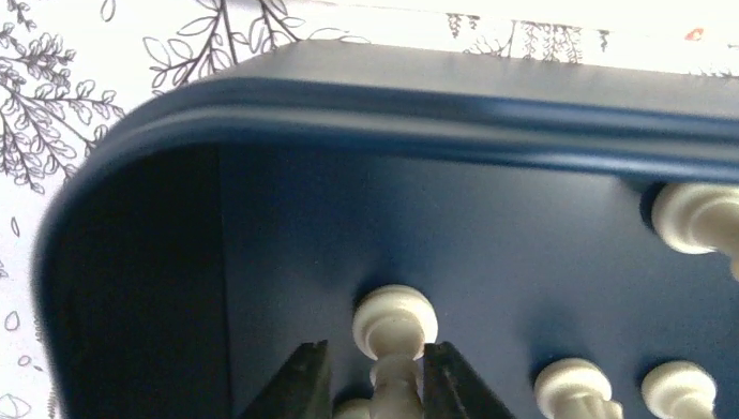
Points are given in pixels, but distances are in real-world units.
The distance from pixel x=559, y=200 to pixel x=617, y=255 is 2.0 centimeters.
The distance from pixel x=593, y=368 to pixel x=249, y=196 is 9.2 centimeters.
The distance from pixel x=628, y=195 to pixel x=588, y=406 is 5.0 centimeters.
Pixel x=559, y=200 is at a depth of 9.8 centimeters.
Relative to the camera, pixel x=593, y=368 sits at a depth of 11.4 centimeters.
